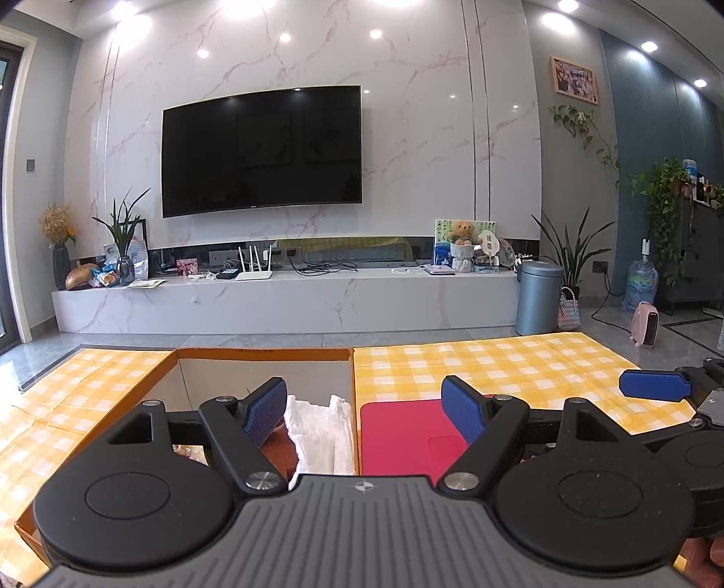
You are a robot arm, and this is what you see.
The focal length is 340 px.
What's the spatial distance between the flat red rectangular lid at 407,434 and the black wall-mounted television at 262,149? Around 1834 millimeters
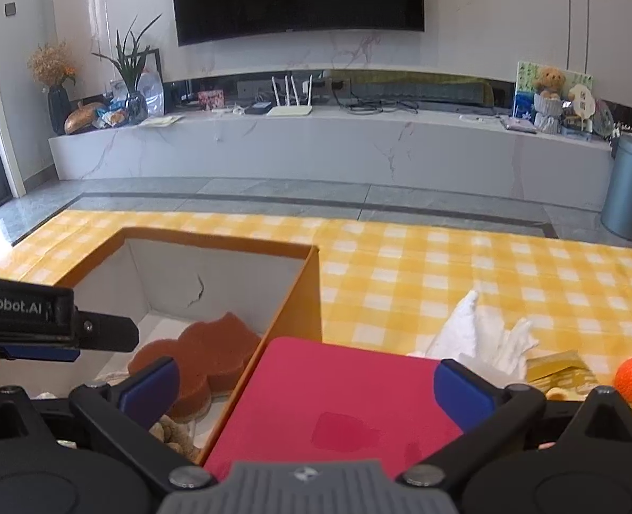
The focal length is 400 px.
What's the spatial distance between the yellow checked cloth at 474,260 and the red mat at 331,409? Around 371 millimeters
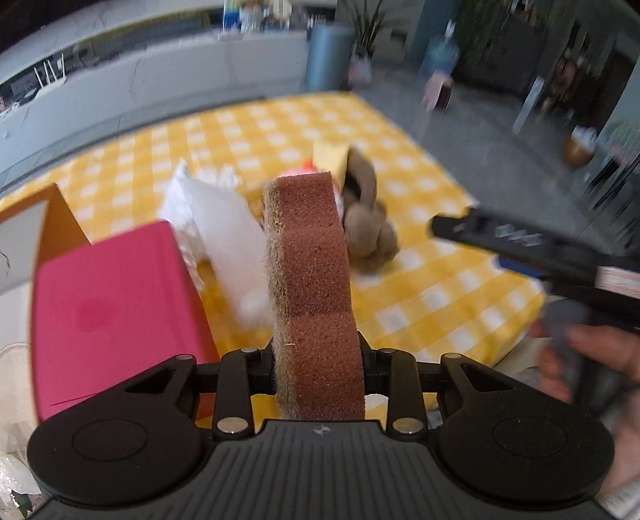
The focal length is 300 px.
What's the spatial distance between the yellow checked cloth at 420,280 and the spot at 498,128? Around 2068 millimeters
